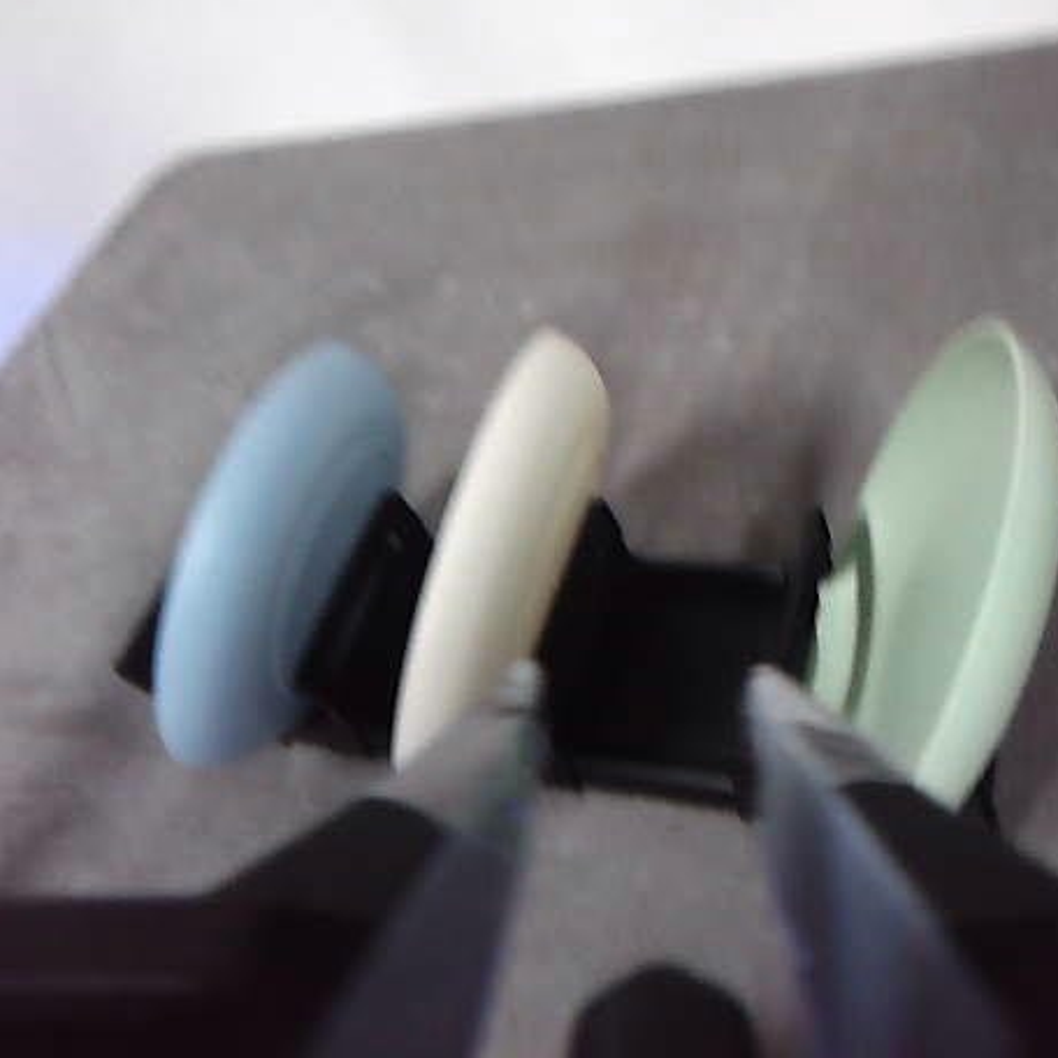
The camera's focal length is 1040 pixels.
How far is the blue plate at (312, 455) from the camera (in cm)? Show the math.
Physical size ~ 18.3 cm
Opposite edges: (184, 762), (356, 353)
Apparent size = sqrt((356 - 184)**2 + (762 - 353)**2) = 444 px
Distance = focal length * physical size / apparent size = 1040 * 18.3 / 444 = 42.9 cm
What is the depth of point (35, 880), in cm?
54.9
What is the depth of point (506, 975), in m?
0.435
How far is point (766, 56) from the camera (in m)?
0.736
